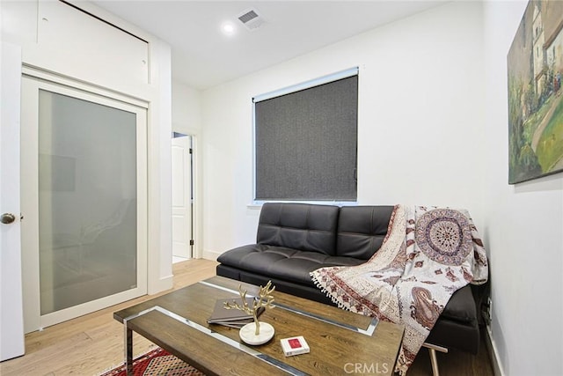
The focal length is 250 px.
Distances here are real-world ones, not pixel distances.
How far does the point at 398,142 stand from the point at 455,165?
53cm

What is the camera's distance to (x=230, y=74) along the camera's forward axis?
367 cm

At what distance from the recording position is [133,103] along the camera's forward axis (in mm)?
2635

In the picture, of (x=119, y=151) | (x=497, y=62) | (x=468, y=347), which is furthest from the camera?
(x=119, y=151)

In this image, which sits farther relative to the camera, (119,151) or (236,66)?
(236,66)

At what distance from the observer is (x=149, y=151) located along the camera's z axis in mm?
2766

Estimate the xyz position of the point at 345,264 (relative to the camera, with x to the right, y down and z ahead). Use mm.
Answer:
(542, 651, 2164)

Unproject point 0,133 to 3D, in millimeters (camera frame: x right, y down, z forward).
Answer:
(-1846, -358, 1672)

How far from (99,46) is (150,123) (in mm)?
789

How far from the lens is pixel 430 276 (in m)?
1.78

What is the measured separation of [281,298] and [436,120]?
6.87ft

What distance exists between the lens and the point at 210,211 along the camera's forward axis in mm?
4105

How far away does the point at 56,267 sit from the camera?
2152mm

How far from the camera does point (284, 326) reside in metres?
1.21

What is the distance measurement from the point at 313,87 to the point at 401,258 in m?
2.15

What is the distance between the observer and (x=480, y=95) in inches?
85.1

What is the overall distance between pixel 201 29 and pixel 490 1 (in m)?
2.49

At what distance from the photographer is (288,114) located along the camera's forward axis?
3.28 meters

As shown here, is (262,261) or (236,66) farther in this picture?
(236,66)

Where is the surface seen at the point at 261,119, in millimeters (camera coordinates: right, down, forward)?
(-274, -951, 3529)

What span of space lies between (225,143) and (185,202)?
125 centimetres

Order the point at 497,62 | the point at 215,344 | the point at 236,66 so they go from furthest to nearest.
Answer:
the point at 236,66 > the point at 497,62 > the point at 215,344

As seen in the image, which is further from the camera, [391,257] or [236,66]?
[236,66]
